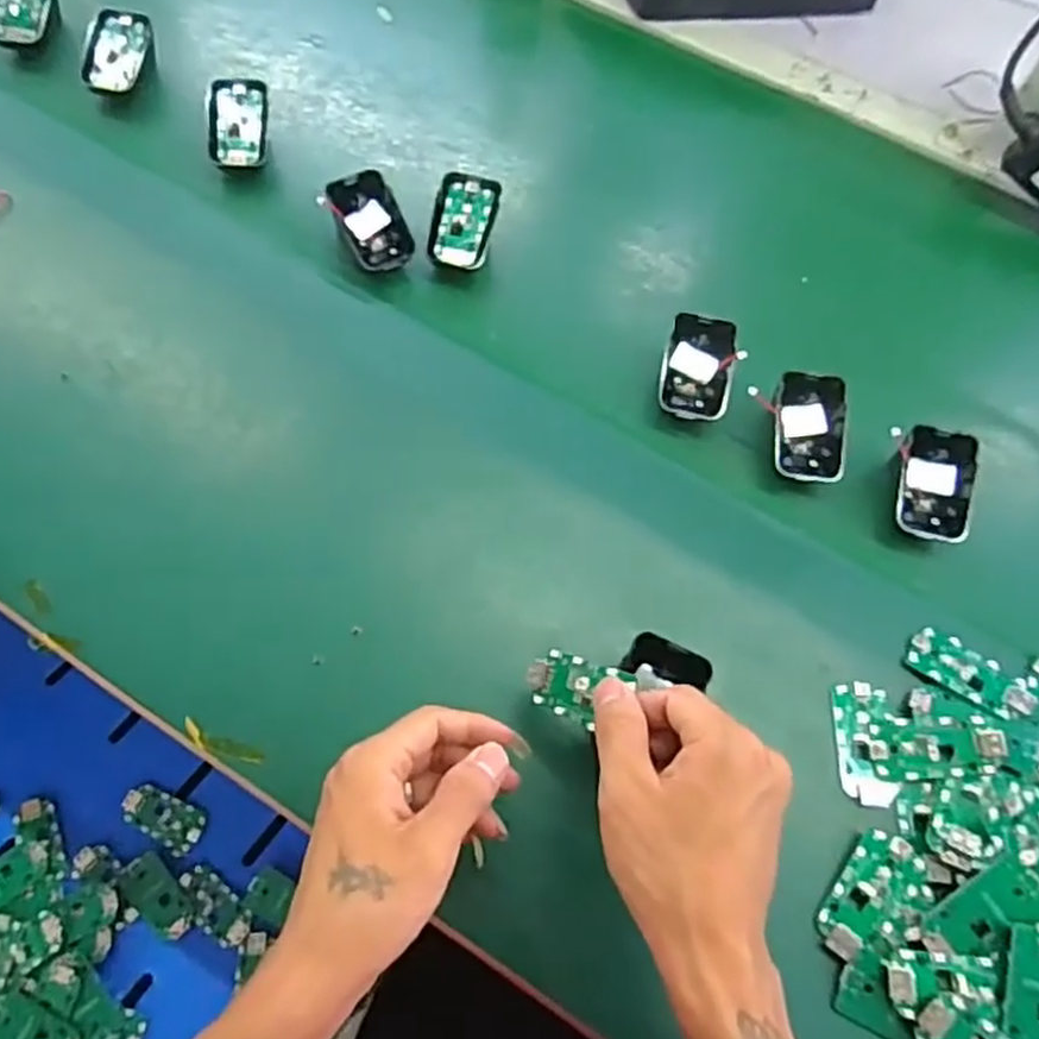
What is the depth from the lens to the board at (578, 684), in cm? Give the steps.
Edge pixels: (548, 651), (635, 684)
Real size parallel to the image plane ≈ 4.6 cm
Size in pixels = √((635 − 548)² + (684 − 651)²) = 93 px
Focal length ≈ 820 px
Depth = focal length × real size ÷ size in pixels = 820 × 4.6 ÷ 93 = 40.6 cm
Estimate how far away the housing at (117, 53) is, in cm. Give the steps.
Edge pixels: (115, 8), (115, 98)
Real size parallel to the image plane ≈ 7.0 cm
Size in pixels = 98 − 8 = 90 px
Depth = focal length × real size ÷ size in pixels = 820 × 7.0 ÷ 90 = 63.8 cm
